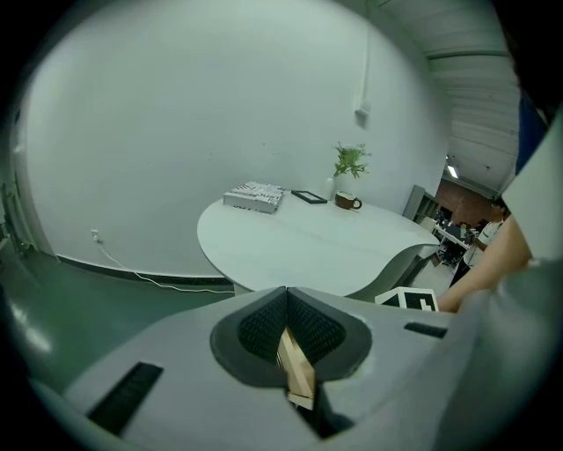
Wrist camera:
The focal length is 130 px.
Query: what is distance of point (x=237, y=241) to the camera
A. 0.258 m
B. 0.123 m
Result: A
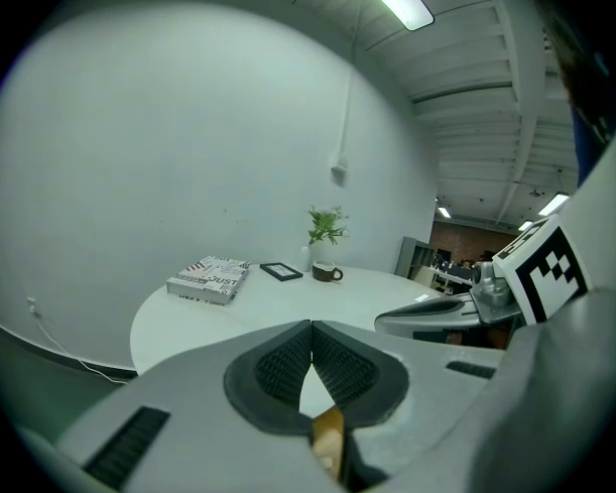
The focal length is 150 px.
Query: what is distance of point (x=185, y=292) to the camera
A. 0.647 m
B. 1.383 m
C. 0.303 m
D. 0.142 m
Result: C
